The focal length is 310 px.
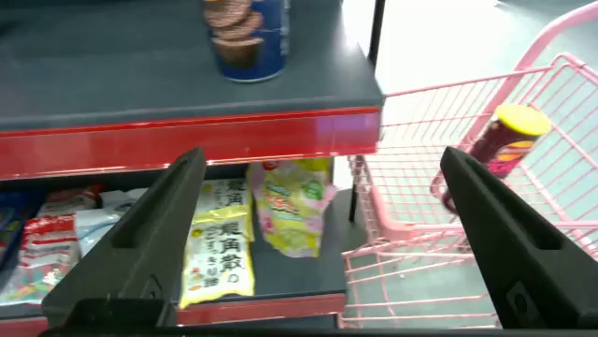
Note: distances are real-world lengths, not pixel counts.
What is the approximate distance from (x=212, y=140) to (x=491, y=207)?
19.5 cm

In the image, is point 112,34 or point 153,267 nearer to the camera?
point 153,267

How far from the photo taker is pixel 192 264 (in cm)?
55.6

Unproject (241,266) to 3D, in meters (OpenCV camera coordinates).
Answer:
(-0.099, 0.179, 0.550)

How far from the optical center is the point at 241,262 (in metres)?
0.555

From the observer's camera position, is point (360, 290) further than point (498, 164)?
Yes

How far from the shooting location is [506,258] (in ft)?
0.265

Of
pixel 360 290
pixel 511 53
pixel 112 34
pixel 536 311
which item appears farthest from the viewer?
pixel 511 53

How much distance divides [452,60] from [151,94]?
91.72 inches

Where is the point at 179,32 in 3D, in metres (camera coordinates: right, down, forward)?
(-0.137, -0.159, 0.357)

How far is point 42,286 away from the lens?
538 millimetres

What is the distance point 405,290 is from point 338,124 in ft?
3.116

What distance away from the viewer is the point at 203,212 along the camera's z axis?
63.4 centimetres

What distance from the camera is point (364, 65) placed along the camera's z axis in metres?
0.274

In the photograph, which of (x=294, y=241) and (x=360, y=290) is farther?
(x=360, y=290)

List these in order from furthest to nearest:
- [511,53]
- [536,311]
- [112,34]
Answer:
[511,53] → [112,34] → [536,311]

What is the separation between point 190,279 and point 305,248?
0.212 metres

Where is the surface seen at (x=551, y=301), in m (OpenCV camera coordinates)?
(0.056, 0.029, 0.066)

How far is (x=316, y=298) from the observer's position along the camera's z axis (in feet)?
1.768

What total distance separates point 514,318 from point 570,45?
3.001m

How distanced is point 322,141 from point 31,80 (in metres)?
0.280

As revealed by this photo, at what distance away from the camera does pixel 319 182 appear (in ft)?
1.595

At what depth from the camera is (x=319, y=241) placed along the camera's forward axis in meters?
0.555
